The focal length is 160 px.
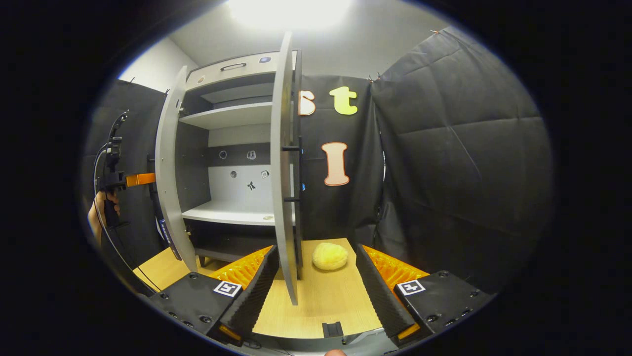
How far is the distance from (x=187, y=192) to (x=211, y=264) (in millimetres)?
424

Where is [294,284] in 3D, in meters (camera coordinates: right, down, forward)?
(-0.056, 0.285, 0.312)

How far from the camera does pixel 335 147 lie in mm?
1060

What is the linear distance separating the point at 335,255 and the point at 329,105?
108.6 centimetres

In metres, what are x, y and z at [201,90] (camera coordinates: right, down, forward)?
(-0.513, -0.459, 0.446)

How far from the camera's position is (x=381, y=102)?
35.90 inches

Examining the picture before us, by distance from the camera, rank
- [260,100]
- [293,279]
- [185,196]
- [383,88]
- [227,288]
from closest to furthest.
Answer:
1. [227,288]
2. [293,279]
3. [185,196]
4. [260,100]
5. [383,88]

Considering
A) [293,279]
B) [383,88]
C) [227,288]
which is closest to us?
[227,288]

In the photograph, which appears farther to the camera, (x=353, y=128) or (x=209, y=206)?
(x=353, y=128)

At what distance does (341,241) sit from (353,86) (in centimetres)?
133.2

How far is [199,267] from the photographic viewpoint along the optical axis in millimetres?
504

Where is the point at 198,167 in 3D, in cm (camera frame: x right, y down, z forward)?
(-59.1, -8.2, 63.0)

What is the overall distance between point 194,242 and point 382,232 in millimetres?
1132

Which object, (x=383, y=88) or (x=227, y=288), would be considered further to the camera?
(x=383, y=88)

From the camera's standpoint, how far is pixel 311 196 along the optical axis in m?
1.070

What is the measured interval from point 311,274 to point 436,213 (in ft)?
2.117

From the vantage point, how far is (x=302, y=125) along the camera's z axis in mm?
1032

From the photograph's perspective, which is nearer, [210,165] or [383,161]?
[210,165]

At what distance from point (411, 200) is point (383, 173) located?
0.339m

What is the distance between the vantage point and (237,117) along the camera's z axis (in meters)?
0.545

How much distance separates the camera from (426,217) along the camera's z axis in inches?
24.23

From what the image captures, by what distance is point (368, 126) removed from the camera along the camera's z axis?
105.8 centimetres

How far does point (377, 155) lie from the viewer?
103.6 centimetres
